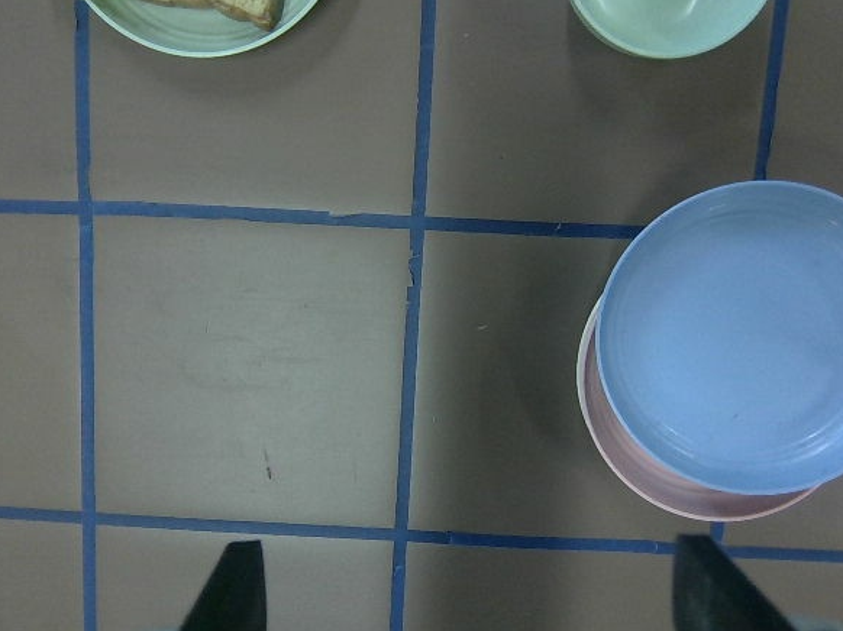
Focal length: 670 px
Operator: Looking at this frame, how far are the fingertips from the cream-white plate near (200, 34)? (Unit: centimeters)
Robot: It measures 42.4 centimeters.
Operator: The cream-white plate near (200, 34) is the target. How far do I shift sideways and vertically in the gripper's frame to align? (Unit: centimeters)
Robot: Move 16.1 centimeters left and 21.4 centimeters up.
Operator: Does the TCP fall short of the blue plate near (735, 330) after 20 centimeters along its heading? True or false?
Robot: True
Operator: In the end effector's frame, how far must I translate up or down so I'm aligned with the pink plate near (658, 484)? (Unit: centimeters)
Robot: Go 10.5 centimeters down.
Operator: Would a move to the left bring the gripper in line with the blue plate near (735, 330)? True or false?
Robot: False
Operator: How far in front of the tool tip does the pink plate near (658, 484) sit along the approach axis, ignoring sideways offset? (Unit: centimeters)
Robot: About 32.1 centimeters along the axis.
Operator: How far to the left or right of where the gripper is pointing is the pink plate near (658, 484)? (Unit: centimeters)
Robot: Maybe 16.4 centimeters right.
